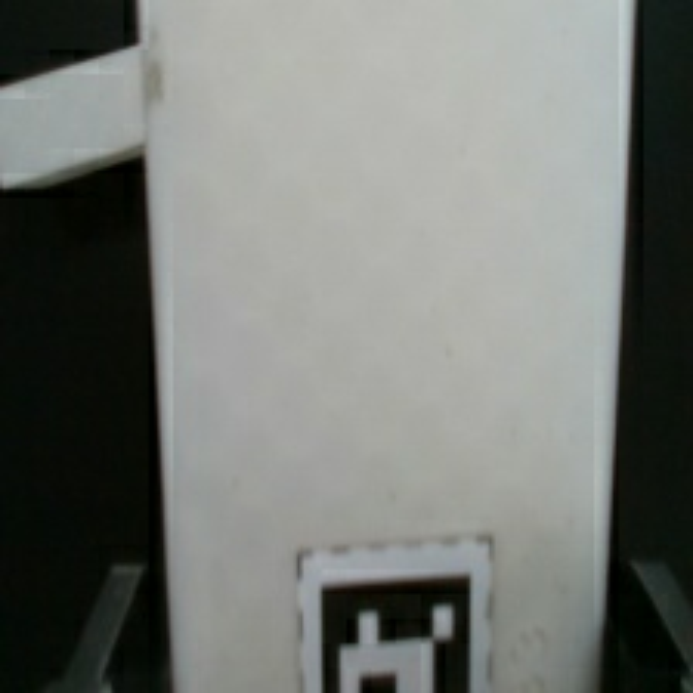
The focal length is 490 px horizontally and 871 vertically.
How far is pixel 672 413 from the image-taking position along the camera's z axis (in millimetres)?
244

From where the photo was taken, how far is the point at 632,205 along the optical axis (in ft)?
0.764

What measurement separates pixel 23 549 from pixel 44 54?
0.421ft

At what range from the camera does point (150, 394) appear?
228 mm

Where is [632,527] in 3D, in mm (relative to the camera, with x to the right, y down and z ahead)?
(142, 53, 248)

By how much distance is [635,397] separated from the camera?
24.2cm

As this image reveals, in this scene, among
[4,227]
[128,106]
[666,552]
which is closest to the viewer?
[128,106]

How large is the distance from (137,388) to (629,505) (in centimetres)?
24.3

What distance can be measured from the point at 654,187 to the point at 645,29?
0.041 m

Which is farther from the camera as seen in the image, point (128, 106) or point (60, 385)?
point (60, 385)

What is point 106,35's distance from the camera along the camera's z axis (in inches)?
8.30

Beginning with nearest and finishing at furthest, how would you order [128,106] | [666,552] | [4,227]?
[128,106], [4,227], [666,552]

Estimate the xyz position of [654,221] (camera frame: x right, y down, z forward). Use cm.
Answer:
(14.5, -3.2, 23.4)

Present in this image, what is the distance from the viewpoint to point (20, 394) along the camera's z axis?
0.735ft

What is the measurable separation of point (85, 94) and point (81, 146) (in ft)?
0.037

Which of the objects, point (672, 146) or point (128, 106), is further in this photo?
point (672, 146)

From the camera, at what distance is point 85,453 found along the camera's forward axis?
22.9cm

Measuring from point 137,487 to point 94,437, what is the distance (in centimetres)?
2.3

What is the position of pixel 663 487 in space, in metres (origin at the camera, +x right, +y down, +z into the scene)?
(0.158, 0.042, 0.248)

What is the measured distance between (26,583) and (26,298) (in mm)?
77

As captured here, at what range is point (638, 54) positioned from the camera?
22.6cm

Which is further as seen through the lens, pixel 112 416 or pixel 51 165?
pixel 112 416

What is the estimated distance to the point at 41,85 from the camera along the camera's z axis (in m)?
0.185
